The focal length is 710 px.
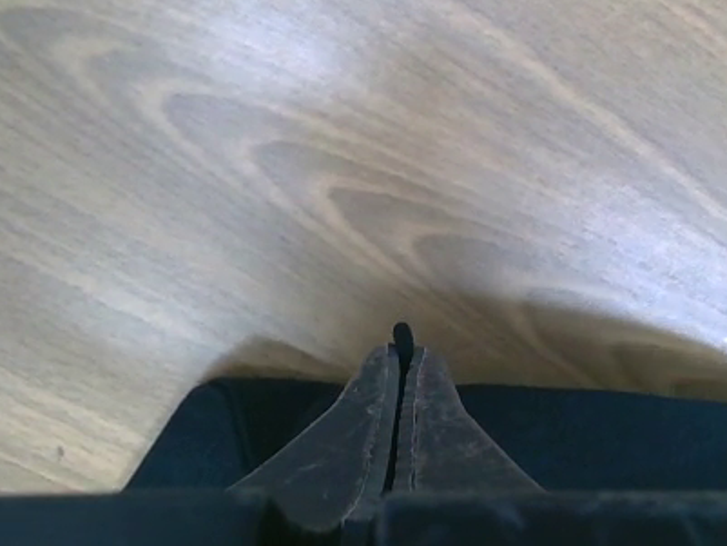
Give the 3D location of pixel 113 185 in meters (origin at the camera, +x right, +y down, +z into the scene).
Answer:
(-0.067, -0.023, 0.199)

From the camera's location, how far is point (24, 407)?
212 millimetres

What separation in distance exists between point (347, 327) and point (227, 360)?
0.117 feet

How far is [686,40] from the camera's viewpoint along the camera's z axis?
0.623 feet

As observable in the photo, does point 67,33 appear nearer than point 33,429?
Yes

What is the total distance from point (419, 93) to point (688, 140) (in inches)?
3.08

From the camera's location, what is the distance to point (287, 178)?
0.651 feet

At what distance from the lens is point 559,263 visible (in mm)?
203

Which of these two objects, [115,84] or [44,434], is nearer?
[115,84]

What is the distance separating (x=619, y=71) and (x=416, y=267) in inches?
3.11

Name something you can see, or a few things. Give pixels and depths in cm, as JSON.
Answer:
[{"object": "cloth", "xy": [722, 448], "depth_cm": 20.1}]

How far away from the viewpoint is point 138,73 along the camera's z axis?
0.193 m

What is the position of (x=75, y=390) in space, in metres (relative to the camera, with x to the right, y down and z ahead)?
(-0.082, 0.034, 0.211)

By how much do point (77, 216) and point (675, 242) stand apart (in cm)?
16.9

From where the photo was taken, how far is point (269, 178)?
0.651ft

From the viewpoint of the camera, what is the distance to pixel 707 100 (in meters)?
0.193

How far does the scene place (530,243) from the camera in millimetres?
202
